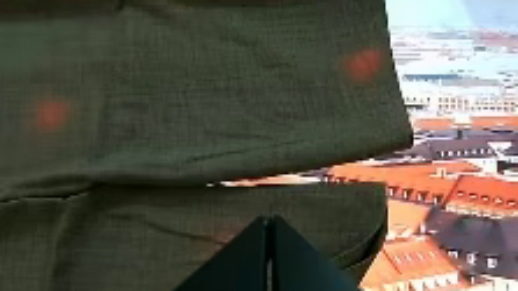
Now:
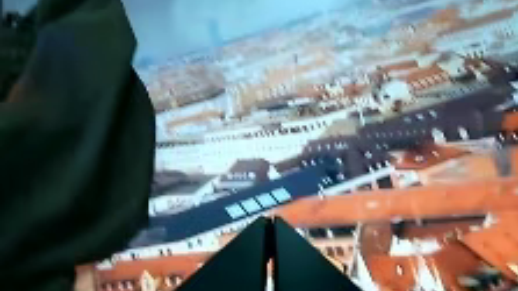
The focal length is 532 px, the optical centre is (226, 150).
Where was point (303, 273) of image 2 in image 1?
on the gripper
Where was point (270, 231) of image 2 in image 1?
on the gripper
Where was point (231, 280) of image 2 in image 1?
on the gripper
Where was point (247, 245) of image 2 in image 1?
on the gripper
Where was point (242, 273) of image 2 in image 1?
on the gripper
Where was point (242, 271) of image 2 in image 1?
on the gripper
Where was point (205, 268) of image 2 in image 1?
on the gripper
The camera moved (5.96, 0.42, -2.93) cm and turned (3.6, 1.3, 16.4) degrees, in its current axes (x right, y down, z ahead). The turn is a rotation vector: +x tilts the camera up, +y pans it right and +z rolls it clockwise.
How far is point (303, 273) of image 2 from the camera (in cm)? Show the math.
In image 1: it moves with the camera, so can't triangulate
Depth ≈ 12.3 cm
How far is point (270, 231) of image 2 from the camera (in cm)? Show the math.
In image 1: it moves with the camera, so can't triangulate
Depth ≈ 15.3 cm
